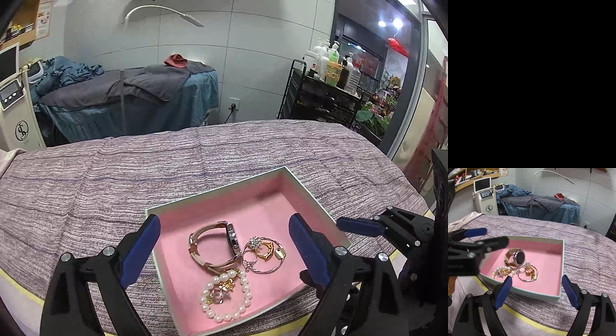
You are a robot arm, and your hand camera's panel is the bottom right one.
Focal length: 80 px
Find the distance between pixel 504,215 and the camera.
It's roughly 1616 mm from the lens.

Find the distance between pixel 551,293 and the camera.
It's roughly 149 mm from the lens.

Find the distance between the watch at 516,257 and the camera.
It's roughly 197 mm from the lens.

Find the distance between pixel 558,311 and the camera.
It's roughly 117 mm from the lens.

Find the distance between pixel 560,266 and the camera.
It's roughly 196 mm from the lens.

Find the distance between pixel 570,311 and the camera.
It's roughly 110 mm from the lens.

